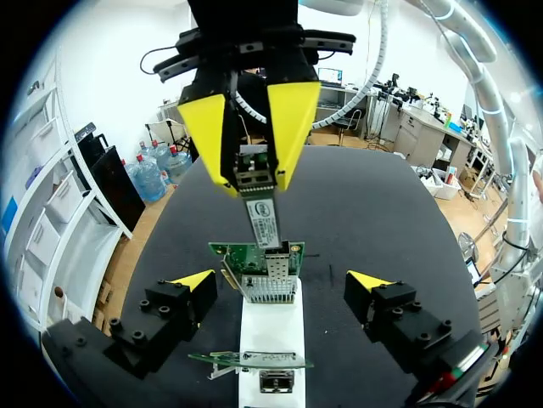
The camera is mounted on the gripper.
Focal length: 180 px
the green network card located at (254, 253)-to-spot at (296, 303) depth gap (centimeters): 8.3
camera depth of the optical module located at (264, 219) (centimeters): 9.9
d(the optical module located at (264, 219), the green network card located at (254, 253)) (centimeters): 3.9
